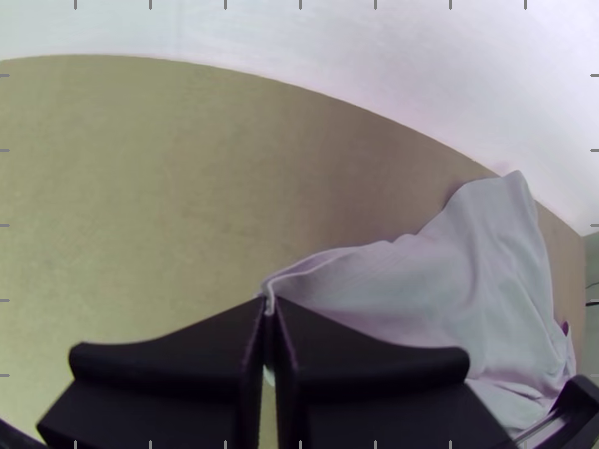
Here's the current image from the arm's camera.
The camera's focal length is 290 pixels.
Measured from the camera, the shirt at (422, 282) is 22.4 centimeters away.
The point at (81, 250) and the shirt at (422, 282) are 26.1 centimeters apart.
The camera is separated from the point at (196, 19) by 19.1 centimeters.
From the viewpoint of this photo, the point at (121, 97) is 18.6 centimeters away.
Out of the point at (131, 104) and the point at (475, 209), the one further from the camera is the point at (475, 209).
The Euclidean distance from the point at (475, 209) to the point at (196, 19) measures 34.0 centimeters.
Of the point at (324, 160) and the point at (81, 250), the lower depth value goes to the point at (81, 250).
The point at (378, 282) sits 20.9 centimeters from the camera.
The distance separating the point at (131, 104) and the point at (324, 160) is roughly 16.6 centimeters.
